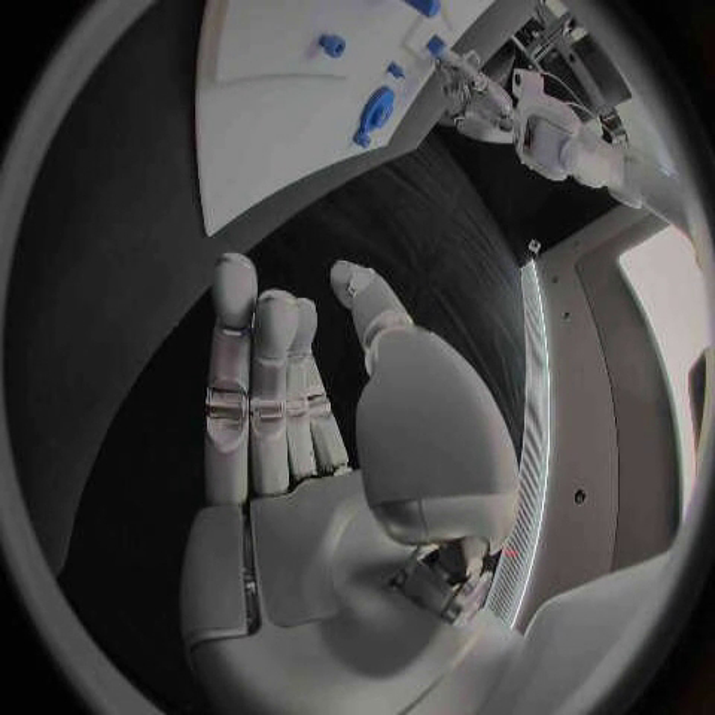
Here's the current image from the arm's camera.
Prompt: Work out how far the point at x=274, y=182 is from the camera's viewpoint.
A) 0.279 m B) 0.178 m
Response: B

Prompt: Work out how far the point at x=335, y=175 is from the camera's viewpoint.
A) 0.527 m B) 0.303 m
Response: B

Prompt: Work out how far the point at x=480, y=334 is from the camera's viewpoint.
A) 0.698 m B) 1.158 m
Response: B

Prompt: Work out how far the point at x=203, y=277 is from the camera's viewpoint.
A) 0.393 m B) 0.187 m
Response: B

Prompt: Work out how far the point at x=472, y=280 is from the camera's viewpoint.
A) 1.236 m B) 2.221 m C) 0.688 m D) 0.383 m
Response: A

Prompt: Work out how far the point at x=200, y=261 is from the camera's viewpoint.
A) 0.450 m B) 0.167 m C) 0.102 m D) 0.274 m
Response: B

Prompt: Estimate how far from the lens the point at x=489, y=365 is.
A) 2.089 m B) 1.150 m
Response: B

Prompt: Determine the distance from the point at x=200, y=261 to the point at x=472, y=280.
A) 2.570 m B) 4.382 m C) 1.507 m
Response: C

